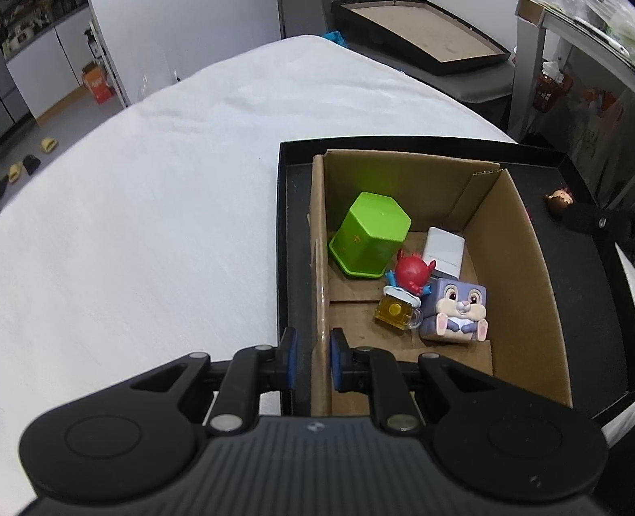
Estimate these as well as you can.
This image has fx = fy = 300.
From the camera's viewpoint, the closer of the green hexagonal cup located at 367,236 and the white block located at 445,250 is the green hexagonal cup.
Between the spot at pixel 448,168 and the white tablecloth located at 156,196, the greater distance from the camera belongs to the white tablecloth located at 156,196.
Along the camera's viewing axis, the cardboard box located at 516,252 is 19.7 centimeters out.
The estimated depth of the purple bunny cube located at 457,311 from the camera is 20.6 centimeters.
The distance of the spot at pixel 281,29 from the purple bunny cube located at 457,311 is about 184.0 centimeters.
